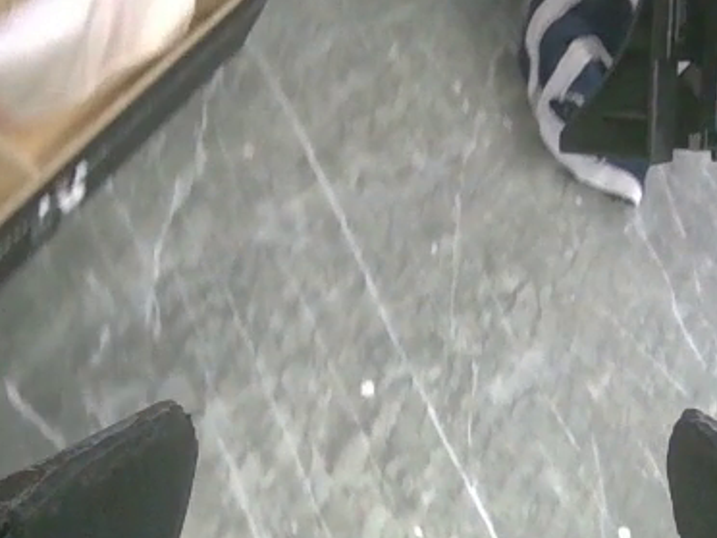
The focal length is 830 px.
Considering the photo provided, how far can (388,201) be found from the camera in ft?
1.472

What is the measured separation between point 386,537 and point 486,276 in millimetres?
163

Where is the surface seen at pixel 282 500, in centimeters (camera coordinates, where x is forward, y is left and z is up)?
(34.0, 3.0, -9.4)

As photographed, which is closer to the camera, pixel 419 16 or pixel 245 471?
pixel 245 471

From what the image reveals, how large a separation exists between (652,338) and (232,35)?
299mm

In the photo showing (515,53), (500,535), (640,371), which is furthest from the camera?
(515,53)

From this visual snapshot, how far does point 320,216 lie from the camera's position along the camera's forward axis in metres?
0.422

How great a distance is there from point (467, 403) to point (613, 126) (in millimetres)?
174

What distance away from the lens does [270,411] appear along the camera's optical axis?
0.358m

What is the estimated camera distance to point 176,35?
1.285 feet

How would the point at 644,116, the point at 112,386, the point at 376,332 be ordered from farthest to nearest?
1. the point at 644,116
2. the point at 376,332
3. the point at 112,386

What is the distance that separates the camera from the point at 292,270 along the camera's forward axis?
1.307 feet

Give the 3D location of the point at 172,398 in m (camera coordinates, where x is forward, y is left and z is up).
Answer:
(0.341, 0.073, -0.052)

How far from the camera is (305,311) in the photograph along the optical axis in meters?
0.390

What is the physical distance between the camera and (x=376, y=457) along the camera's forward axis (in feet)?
1.212

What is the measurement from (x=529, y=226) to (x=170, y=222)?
0.217 m

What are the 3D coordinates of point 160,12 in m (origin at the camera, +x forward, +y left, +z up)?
(0.384, 0.084, 0.111)

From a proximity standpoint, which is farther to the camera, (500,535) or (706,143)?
(706,143)

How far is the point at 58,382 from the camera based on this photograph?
1.063 ft

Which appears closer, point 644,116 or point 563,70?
point 644,116

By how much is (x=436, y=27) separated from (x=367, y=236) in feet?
0.603

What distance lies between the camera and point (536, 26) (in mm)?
551

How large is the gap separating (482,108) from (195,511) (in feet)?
1.030
